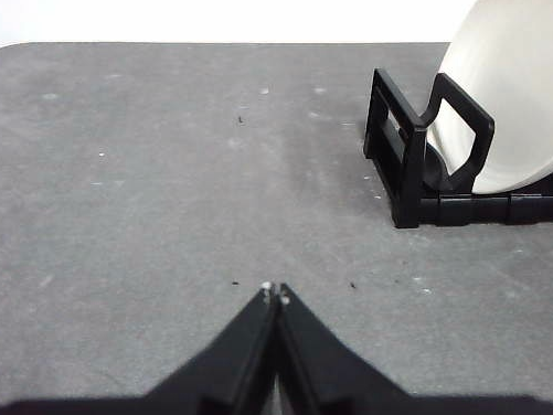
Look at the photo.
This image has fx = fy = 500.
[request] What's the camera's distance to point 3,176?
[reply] Estimated at 16.1 in.
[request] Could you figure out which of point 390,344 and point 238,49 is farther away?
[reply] Point 238,49 is the more distant one.
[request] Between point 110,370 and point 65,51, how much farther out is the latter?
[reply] The gap is 17.1 in.
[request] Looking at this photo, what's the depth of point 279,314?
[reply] Roughly 4.4 in from the viewpoint.
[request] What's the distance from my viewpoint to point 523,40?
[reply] Looks like 15.6 in.
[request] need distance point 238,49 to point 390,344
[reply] Somewhere around 21.6 in.
